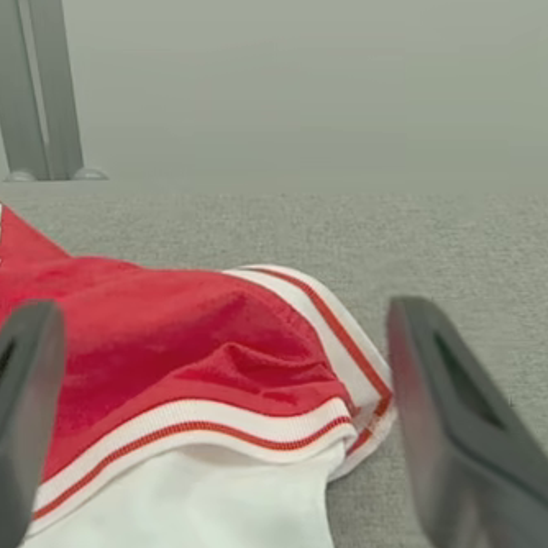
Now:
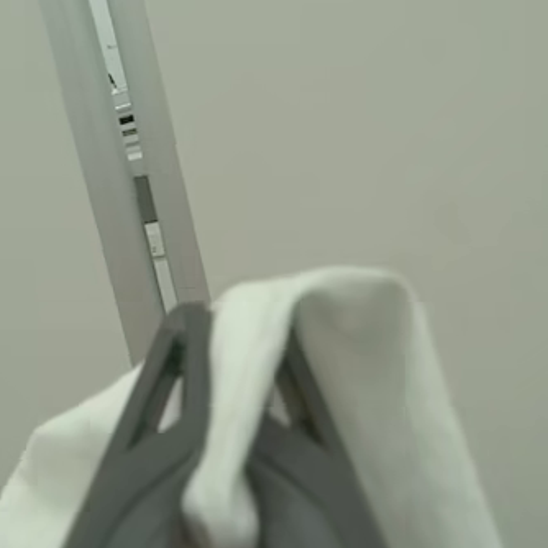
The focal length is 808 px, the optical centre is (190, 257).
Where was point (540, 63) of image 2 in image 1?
out of view
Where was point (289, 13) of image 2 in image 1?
out of view
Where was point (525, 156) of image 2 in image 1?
out of view
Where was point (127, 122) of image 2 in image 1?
out of view
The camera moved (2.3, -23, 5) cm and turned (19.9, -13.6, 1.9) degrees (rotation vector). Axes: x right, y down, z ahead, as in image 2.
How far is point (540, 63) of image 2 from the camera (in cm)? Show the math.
Same point in image 1: out of view, so can't triangulate
Estimated depth ≈ 56.7 cm
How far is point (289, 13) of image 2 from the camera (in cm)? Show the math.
Same point in image 1: out of view, so can't triangulate
Estimated depth ≈ 60.1 cm
